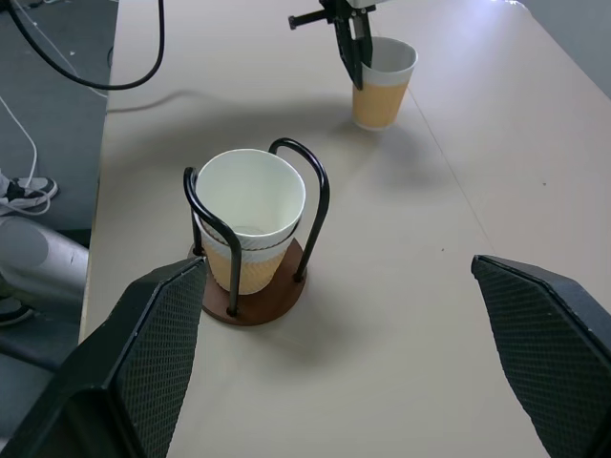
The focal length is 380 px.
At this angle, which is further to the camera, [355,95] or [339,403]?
[355,95]

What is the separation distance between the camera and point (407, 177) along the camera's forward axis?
43.7 centimetres

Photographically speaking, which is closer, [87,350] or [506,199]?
[87,350]

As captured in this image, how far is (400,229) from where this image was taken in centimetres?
39.2

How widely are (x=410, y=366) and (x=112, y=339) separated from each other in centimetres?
29.3

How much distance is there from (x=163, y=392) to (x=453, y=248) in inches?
14.52

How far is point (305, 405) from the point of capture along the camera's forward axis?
0.281 meters

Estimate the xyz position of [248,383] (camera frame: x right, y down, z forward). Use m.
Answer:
(-0.039, 0.116, 0.282)

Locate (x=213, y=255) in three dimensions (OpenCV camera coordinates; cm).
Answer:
(-6.1, 1.8, 26.1)

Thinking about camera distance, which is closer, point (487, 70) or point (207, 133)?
point (207, 133)

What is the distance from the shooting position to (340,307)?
1.082 feet

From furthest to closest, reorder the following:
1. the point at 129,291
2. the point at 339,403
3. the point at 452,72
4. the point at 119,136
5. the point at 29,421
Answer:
1. the point at 452,72
2. the point at 119,136
3. the point at 339,403
4. the point at 129,291
5. the point at 29,421

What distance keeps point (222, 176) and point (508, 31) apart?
2.369 feet

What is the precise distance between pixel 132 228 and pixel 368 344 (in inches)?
9.17

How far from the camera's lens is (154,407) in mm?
67

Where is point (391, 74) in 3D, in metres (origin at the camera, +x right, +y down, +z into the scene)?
(0.097, -0.165, 0.397)

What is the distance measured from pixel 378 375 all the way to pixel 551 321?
253 millimetres

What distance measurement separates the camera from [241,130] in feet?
1.415

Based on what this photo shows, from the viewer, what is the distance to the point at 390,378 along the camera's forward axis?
304mm

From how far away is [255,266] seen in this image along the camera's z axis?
0.850ft

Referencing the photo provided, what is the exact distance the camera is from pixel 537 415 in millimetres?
76

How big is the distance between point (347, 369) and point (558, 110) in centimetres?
55.4

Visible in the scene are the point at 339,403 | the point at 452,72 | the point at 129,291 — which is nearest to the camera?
the point at 129,291
